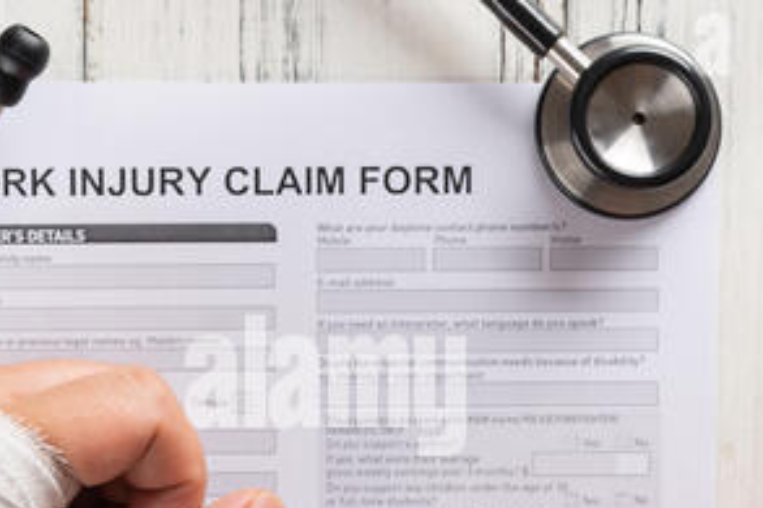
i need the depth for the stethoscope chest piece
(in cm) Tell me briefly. Approximately 41.6 cm.
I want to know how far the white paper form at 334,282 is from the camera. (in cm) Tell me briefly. It's 43.2 cm away.
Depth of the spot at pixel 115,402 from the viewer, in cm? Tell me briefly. 39.2 cm or so.
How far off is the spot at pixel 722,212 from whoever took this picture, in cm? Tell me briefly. 43.0 cm or so.
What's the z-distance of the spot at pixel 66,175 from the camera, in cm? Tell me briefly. Roughly 42.8 cm.
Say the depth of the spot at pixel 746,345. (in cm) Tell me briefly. Estimated at 43.3 cm.
